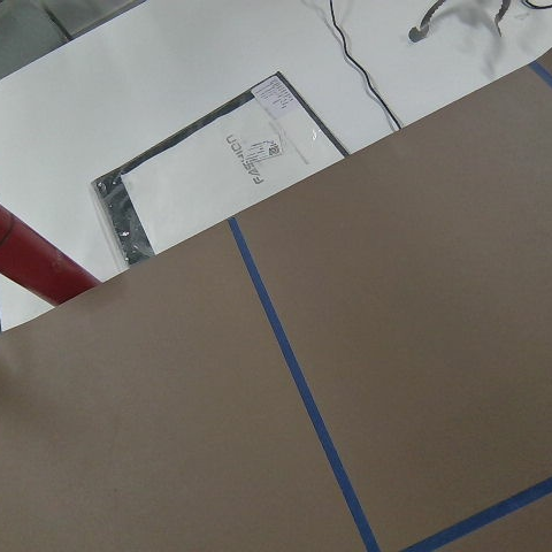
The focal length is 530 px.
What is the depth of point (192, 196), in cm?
81.3
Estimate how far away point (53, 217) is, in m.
0.870
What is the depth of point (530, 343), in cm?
48.6
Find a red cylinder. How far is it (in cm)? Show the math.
Position in the image: (15, 246)
Opposite edges: (3, 275), (36, 232)
Apparent span = √((36 − 3)² + (275 − 232)²) = 54 px
Actual span ≈ 6.0 cm
Depth = focal length × actual span / apparent span = 530 × 6.0 / 54 = 58.9 cm
